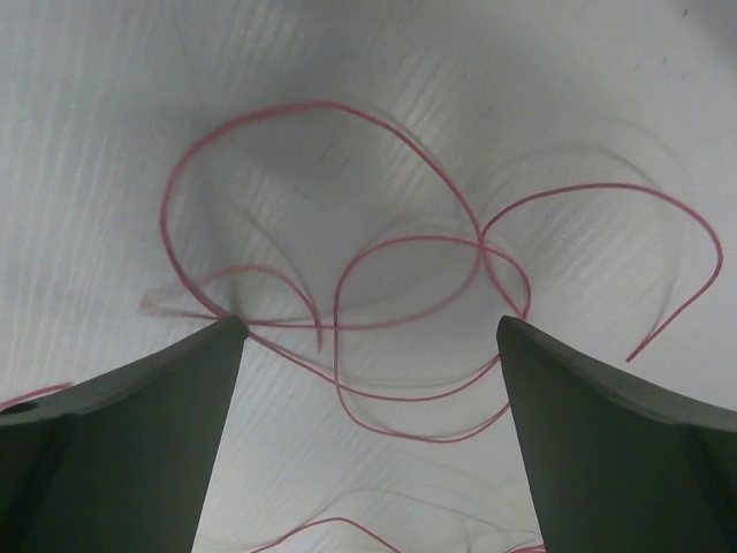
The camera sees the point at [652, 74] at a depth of 12.4 centimetres.
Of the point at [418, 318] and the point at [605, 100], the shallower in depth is the point at [605, 100].
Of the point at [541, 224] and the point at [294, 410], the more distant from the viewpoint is the point at [294, 410].
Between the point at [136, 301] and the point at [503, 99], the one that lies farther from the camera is the point at [136, 301].
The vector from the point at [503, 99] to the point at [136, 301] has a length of 12.9 centimetres.
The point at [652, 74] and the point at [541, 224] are 5.0 centimetres apart.
